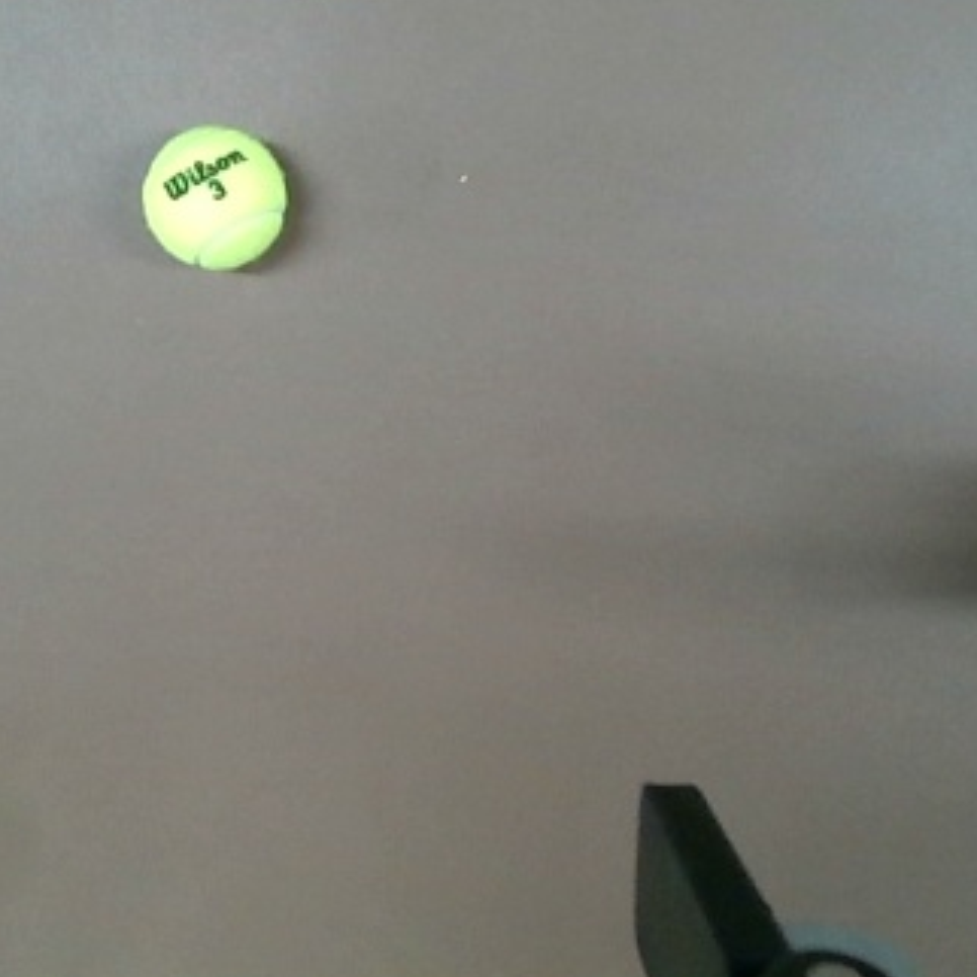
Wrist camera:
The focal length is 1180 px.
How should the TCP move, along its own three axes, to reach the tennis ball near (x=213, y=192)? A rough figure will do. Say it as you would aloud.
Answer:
two inches left / five inches up / fifteen inches forward
